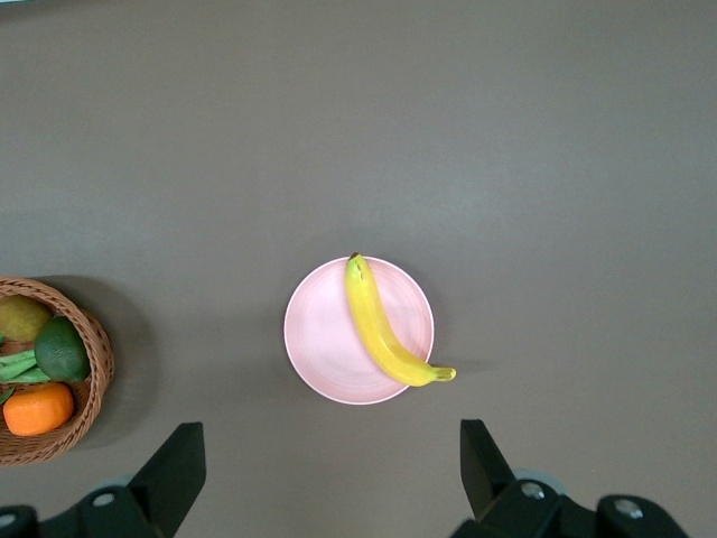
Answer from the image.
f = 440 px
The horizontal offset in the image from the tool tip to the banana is 40 mm right.
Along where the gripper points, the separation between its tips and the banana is 378 mm.
